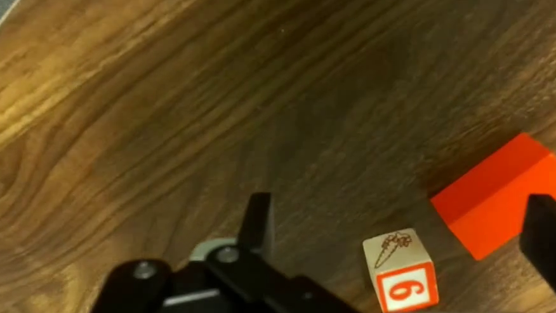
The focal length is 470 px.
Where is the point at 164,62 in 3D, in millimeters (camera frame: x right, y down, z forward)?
(-51, -42, 212)

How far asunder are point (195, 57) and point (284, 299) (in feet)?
0.477

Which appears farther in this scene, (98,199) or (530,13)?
(98,199)

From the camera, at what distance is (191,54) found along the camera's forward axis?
21.1 cm

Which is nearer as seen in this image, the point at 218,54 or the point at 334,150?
the point at 218,54

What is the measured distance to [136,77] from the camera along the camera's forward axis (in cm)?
21.4

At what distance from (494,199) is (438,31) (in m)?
0.084

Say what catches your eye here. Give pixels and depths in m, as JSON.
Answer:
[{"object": "carrot drawing", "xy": [393, 249], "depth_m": 0.243}]

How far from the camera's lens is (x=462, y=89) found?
22.3 centimetres

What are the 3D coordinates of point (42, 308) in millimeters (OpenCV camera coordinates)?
(-130, 84, 266)

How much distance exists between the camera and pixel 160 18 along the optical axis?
20.4 cm

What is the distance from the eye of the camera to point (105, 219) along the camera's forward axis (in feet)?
0.802

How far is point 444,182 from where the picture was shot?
0.245 m

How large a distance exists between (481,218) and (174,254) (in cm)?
16.1

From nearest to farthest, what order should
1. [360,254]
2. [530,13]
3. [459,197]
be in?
1. [530,13]
2. [459,197]
3. [360,254]

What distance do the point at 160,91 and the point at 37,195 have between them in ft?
0.272

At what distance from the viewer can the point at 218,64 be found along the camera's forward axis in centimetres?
21.3

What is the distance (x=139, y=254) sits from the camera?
25.5cm
